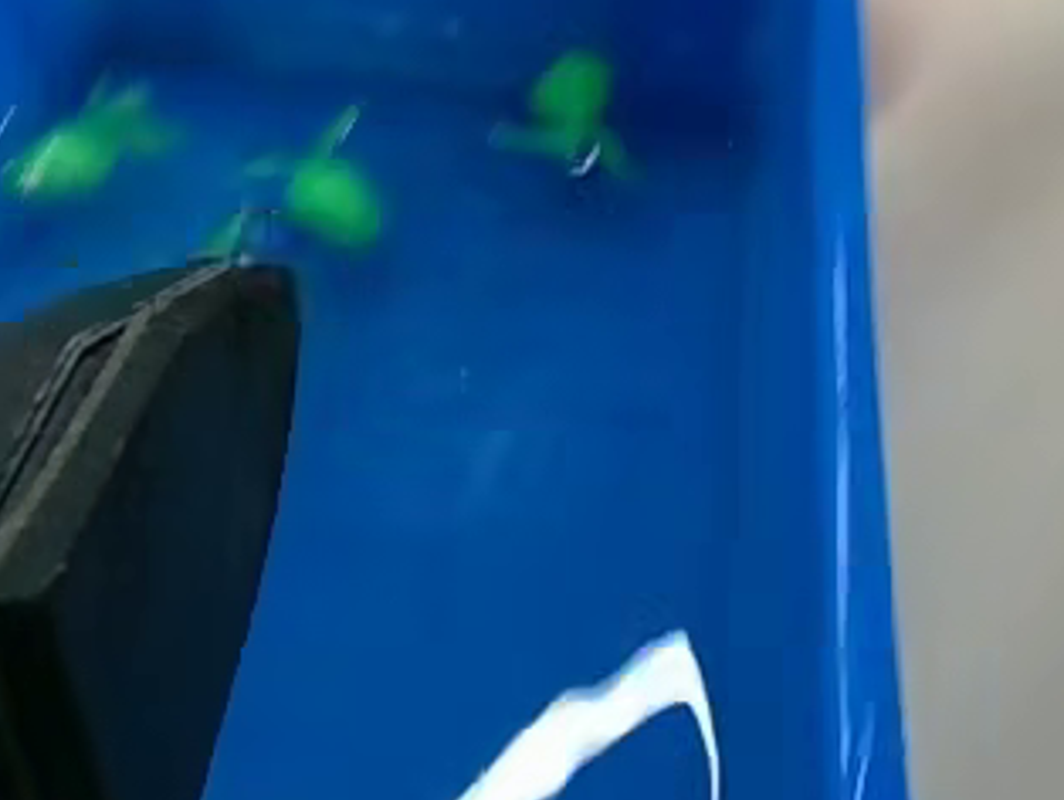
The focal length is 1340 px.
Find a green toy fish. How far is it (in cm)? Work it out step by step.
Location: (69, 164)
Endpoints: (12, 190), (147, 106)
Apparent size = sqrt((147 - 12)**2 + (190 - 106)**2) = 159 px
True size ~ 3.5 cm
Distance from the camera = focal length * true size / apparent size = 1340 * 3.5 / 159 = 29.5 cm
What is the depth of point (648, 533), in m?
0.25
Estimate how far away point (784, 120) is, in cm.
26.9
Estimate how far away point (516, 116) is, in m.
0.31
